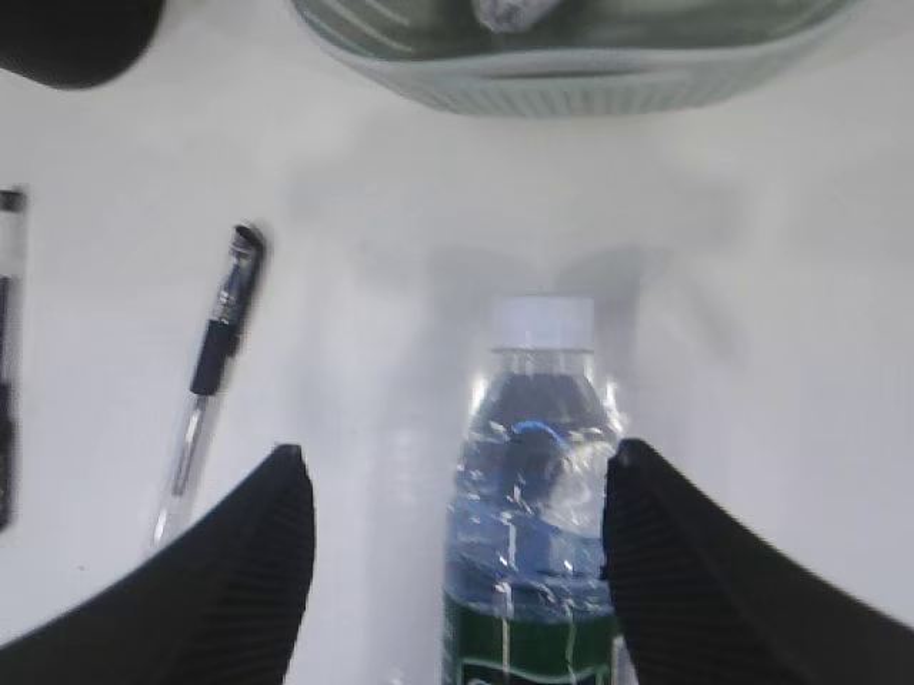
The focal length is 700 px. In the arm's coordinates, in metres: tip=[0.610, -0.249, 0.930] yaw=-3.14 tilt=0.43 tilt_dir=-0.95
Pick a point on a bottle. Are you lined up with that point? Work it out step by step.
Bottle: at (537, 471)
Spot straight below the gripper: (528, 374)
Offset right in the image: about 0.004 m
Offset up in the image: about -0.027 m
Image right, in the arm's axes = (cos(yaw), sin(yaw)) = (cos(-3.14), sin(-3.14)) = (-1.000, -0.002)
Image up, in the arm's axes = (-sin(yaw), cos(yaw)) = (0.002, -1.000)
Move = offset right * image right + offset up * image up = 0.004 * (-1.000, -0.002) + (-0.027) * (0.002, -1.000) = (-0.004, 0.027) m
New position = tip + move = (0.610, -0.249) + (-0.004, 0.027) = (0.606, -0.222) m
Length of the move = sqrt((-0.004)^2 + 0.027^2) = 0.027 m
Lined up (within 0.02 m)? 0.027 >= 0.02, so no
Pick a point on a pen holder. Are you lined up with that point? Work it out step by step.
Pen holder: at (73, 36)
Spot straight below the gripper: (528, 374)
Offset right in the image: about -0.175 m
Offset up in the image: about 0.119 m
Image right, in the arm's axes = (cos(yaw), sin(yaw)) = (cos(-3.14), sin(-3.14)) = (-1.000, -0.002)
Image up, in the arm's axes = (-sin(yaw), cos(yaw)) = (0.002, -1.000)
Move = offset right * image right + offset up * image up = -0.175 * (-1.000, -0.002) + 0.119 * (0.002, -1.000) = (0.175, -0.119) m
New position = tip + move = (0.610, -0.249) + (0.175, -0.119) = (0.785, -0.368) m
Length of the move = sqrt(0.175^2 + (-0.119)^2) = 0.212 m
Lined up (within 0.02 m)? 0.212 >= 0.02, so no
